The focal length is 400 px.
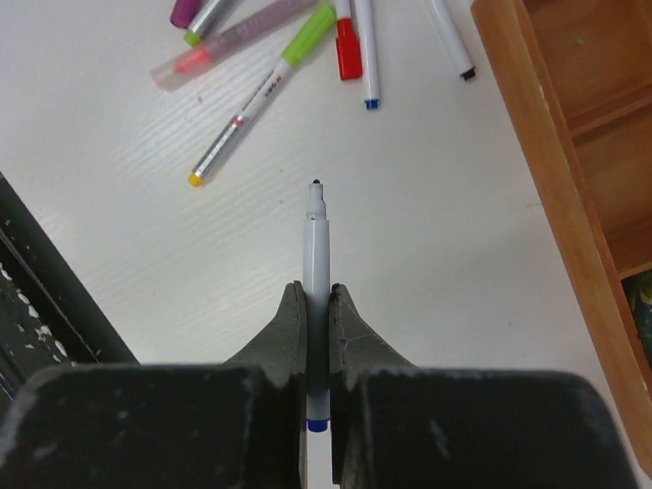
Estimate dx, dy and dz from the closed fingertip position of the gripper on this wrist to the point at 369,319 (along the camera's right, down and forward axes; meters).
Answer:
(0.032, 0.035, 0.131)

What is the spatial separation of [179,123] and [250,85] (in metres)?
0.05

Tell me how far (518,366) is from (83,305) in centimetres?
32.8

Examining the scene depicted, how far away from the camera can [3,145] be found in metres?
0.27

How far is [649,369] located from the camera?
225 mm

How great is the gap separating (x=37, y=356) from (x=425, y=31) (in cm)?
36.1

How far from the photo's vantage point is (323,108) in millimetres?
253

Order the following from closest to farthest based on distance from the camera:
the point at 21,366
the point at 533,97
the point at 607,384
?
1. the point at 533,97
2. the point at 607,384
3. the point at 21,366

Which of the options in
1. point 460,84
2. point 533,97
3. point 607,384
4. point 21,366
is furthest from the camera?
point 21,366

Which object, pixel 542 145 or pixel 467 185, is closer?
pixel 542 145

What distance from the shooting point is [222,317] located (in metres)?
0.29

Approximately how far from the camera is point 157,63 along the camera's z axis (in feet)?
0.83

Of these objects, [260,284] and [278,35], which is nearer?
[278,35]

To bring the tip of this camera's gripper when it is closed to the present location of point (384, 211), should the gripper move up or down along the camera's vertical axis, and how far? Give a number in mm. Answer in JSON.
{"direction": "up", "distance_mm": 40}

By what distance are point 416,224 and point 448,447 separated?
0.792 feet

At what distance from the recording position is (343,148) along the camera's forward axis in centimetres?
25.8

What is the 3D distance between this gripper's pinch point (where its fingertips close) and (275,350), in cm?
6.5

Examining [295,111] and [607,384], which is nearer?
[295,111]

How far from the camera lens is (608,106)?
0.749 feet

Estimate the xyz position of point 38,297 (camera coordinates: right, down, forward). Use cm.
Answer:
(-22.0, 4.0, 30.1)

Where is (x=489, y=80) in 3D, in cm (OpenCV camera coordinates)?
(10.1, -10.2, 24.4)

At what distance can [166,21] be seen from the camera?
0.816 feet

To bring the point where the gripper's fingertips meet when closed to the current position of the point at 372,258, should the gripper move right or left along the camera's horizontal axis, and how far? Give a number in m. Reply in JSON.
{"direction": "right", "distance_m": 0.033}

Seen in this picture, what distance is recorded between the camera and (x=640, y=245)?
9.21 inches

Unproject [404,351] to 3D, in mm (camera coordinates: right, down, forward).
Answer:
(57, 76, 284)

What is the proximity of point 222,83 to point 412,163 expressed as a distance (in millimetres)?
132

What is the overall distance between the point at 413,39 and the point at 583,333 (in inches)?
8.94
